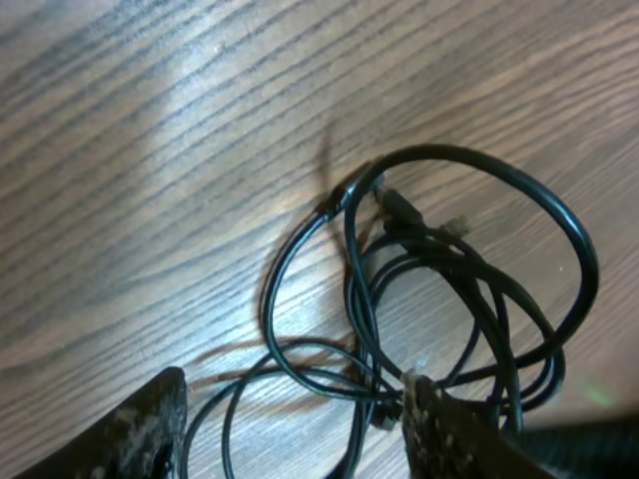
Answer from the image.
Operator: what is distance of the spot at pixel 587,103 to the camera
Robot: I'd estimate 25.3 cm.
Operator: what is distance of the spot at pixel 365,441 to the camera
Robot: I'd estimate 26.8 cm.
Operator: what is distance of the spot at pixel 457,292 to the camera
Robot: I'd estimate 23.6 cm.
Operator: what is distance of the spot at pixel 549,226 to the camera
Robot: I'd estimate 27.4 cm.
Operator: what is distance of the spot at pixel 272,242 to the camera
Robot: I'd estimate 19.9 cm.
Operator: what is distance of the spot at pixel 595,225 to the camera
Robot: I'd estimate 29.2 cm.
